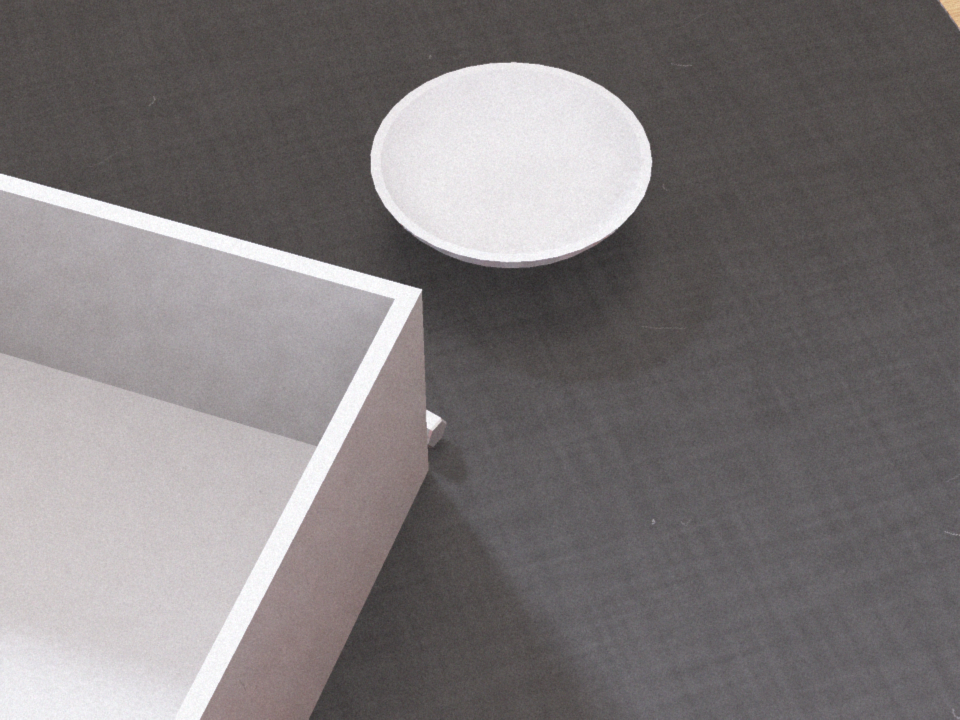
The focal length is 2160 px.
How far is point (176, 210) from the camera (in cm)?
66.4
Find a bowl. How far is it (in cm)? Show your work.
Pixel: (511, 164)
Endpoints: (371, 165), (650, 165)
Size in pixels = 650 − 371 = 279 px
Physical size ≈ 8.4 cm
Distance from the camera = focal length × physical size / size in pixels = 2160 × 8.4 / 279 = 65.0 cm
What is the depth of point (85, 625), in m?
0.564
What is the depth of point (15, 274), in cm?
59.2
